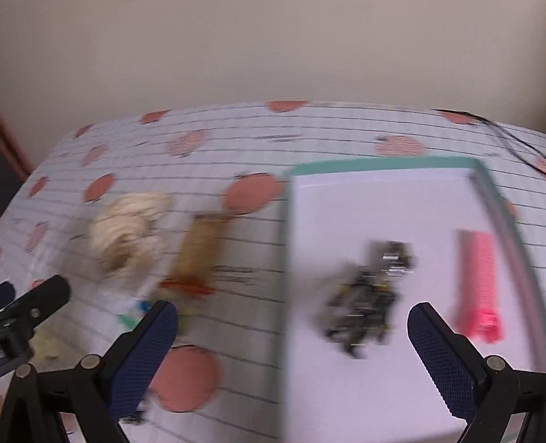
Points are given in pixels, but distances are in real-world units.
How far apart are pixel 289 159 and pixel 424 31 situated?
1.042ft

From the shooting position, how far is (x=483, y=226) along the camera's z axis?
0.784 feet

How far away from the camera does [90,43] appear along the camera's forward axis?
1.605 feet

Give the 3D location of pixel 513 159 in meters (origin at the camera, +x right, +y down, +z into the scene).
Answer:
(0.348, -0.092, 0.289)

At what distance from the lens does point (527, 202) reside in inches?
9.57

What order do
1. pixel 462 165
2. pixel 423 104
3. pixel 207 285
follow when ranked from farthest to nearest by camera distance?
1. pixel 423 104
2. pixel 462 165
3. pixel 207 285

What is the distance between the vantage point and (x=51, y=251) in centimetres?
35.0

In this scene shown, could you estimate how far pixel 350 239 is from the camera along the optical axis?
0.869 ft

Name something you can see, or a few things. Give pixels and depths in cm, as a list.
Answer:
- green-rimmed white tray (508,219): 21.2 cm
- pink hair roller (479,280): 18.7 cm

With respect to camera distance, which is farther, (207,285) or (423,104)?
(423,104)

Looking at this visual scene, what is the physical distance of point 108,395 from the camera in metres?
0.056

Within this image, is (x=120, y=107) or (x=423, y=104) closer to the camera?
(x=423, y=104)

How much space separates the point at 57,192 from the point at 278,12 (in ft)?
1.813

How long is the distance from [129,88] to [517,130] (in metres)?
0.831

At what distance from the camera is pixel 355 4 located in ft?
1.089

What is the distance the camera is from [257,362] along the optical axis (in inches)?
8.35

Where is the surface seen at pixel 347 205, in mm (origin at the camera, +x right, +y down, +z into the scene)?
(79, -17, 291)

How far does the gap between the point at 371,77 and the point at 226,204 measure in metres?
0.339
